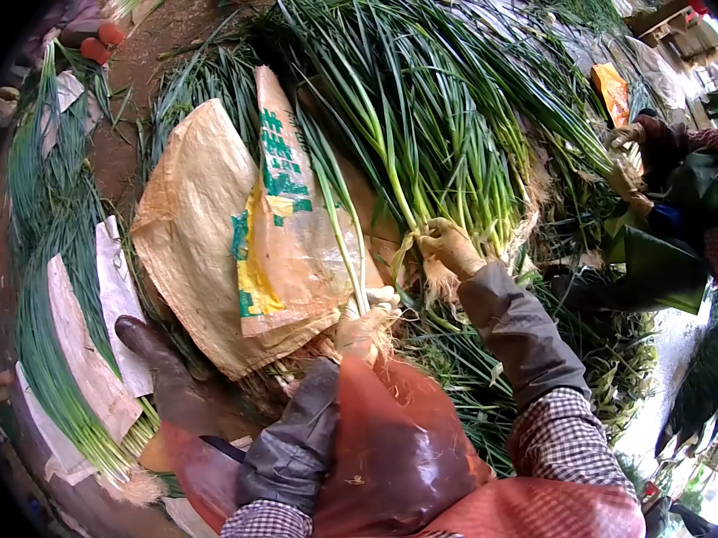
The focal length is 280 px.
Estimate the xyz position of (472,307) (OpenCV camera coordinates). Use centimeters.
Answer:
(17.0, 5.8, 39.0)

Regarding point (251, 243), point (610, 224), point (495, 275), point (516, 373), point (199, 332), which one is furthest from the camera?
point (610, 224)

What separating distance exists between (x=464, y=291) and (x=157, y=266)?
1.949ft

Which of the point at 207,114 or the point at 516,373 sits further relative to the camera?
the point at 207,114

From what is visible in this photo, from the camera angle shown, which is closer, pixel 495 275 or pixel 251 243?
pixel 495 275

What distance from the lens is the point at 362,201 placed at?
0.52 meters

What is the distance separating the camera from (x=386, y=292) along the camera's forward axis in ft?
1.35

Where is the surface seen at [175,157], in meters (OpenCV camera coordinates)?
(-0.356, -0.211, 0.413)

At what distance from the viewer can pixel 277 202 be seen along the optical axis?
0.42 meters

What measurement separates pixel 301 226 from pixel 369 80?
30.8 cm

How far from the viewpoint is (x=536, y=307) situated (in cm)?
34.2

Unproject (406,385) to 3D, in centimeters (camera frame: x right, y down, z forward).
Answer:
(6.7, 16.8, 36.9)

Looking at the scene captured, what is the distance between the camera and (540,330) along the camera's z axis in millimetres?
305

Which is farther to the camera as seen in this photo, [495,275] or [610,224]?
[610,224]

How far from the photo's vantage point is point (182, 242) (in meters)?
0.47

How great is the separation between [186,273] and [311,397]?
35.9cm

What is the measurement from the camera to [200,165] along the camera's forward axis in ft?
1.45

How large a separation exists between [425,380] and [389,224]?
291mm

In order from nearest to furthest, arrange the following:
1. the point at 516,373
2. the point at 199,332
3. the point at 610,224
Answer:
the point at 516,373 → the point at 199,332 → the point at 610,224

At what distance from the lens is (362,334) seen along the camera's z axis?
364 millimetres

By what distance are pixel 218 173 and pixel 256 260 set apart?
19.4cm

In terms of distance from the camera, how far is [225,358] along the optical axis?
0.49m

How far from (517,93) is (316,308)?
78.3 cm
